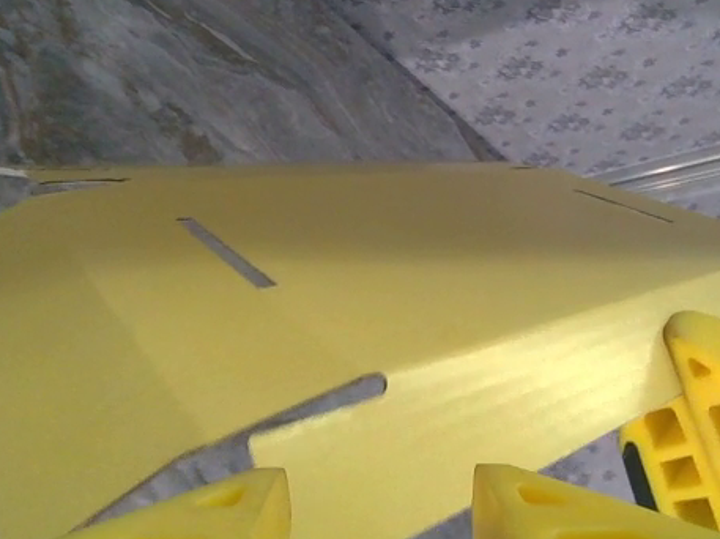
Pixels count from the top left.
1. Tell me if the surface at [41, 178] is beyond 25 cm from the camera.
yes
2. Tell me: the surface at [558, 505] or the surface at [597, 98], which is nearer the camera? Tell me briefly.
That's the surface at [558, 505].
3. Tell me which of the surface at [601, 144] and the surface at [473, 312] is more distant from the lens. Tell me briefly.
The surface at [601, 144], it's more distant.
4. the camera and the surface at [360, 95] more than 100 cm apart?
no
